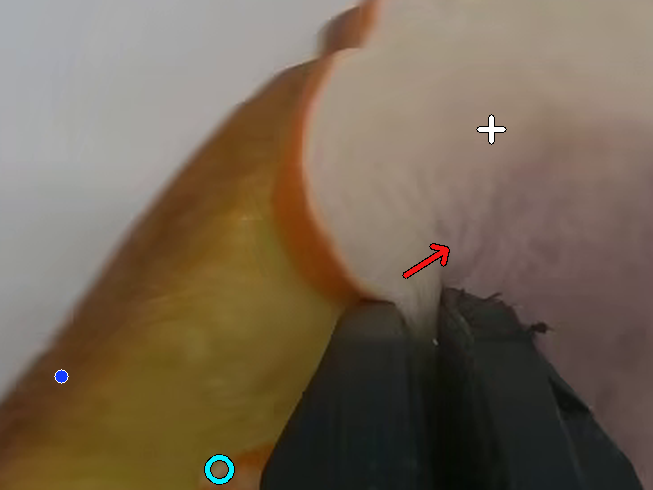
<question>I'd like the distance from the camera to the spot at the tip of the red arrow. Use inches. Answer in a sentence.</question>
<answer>From the viewpoint of this photo, the spot at the tip of the red arrow is 3.8 in away.</answer>
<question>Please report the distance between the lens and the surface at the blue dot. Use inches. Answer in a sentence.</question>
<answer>The surface at the blue dot has a depth from the camera of 3.7 in.</answer>
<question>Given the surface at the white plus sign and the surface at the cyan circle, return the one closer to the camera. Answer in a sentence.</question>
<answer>The nearer to the camera, of the surface at the white plus sign and the surface at the cyan circle, is the surface at the cyan circle.</answer>
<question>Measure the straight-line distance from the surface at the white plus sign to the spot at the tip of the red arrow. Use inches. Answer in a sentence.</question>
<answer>A string stretched from the surface at the white plus sign to the spot at the tip of the red arrow would measure 0.9 in.</answer>
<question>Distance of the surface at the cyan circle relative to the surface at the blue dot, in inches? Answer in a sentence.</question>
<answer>The straight-line distance between the surface at the blue dot and the surface at the cyan circle is 1.0 in.</answer>
